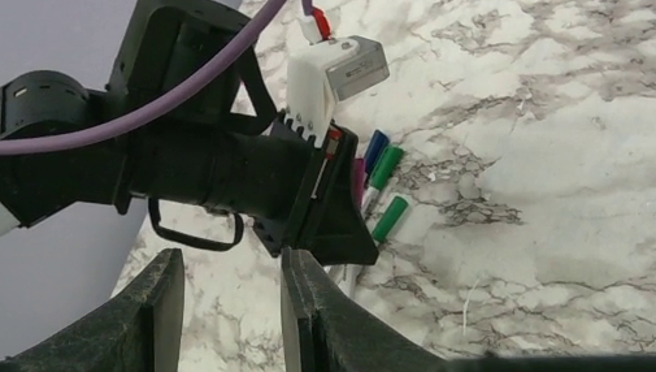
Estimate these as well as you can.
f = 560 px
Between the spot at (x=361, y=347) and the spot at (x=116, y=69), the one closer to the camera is the spot at (x=361, y=347).
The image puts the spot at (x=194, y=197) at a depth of 34.7 centimeters.
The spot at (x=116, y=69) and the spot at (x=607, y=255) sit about 31.8 centimeters from each other.
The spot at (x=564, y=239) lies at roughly 38.9 centimeters from the camera.
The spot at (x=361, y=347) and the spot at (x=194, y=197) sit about 28.0 centimeters from each other.
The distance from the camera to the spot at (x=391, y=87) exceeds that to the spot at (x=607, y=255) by 18.8 centimeters.
